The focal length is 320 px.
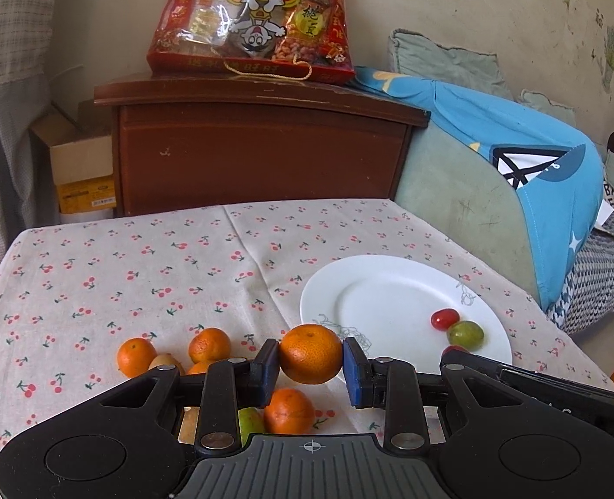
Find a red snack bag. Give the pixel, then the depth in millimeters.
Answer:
(252,23), 471 millimeters

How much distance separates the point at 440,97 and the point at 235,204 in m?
0.357

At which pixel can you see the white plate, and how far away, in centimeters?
[382,297], 30.9 centimeters

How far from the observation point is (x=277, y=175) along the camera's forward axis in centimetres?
45.3

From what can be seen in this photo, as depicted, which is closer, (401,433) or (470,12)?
(401,433)

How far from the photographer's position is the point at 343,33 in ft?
1.750

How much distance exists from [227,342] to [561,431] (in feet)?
0.649

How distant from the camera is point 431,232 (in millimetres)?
461

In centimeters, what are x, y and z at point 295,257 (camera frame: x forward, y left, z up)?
(34.5, 1.2, -0.8)

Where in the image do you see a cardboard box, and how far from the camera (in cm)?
(82, 171), 43.6 cm

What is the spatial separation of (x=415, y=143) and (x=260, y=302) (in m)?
0.394

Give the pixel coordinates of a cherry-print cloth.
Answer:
(139,271)

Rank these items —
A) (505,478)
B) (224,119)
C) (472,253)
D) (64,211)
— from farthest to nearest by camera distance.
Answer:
(64,211) > (472,253) > (224,119) > (505,478)

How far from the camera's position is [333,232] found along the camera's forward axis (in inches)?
16.09

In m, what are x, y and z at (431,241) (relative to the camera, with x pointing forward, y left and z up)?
(0.439, -0.176, 0.012)

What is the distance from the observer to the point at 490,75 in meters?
0.801

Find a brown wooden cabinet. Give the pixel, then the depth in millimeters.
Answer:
(260, 149), 423 millimeters

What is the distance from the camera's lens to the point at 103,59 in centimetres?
55.7

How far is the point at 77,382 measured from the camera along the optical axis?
0.569 ft

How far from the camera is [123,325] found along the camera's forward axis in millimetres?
228

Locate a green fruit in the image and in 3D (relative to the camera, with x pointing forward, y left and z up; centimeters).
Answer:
(251, 419), at (16.2, 3.1, -9.4)

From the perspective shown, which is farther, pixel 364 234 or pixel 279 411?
pixel 364 234

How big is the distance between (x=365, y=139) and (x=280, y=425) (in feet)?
1.388
